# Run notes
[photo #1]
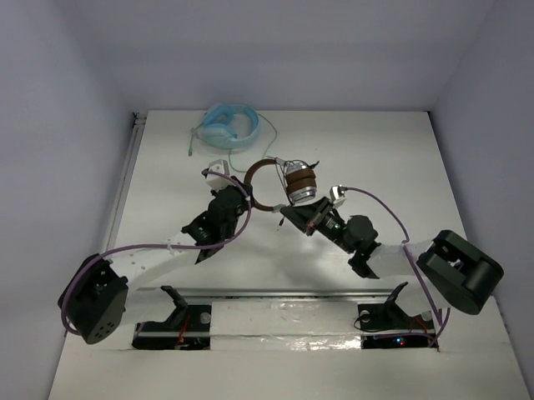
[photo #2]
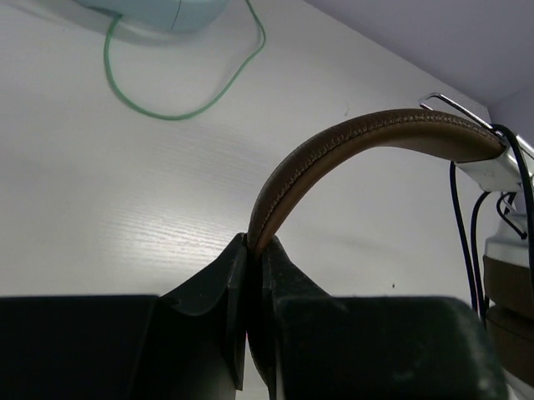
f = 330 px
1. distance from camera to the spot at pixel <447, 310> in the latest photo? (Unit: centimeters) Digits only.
3.4
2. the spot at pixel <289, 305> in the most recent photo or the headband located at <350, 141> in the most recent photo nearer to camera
spot at pixel <289, 305> in the most recent photo
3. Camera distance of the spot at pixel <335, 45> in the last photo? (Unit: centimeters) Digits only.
51.1
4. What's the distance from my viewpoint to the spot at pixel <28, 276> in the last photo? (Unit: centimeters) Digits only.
22.7
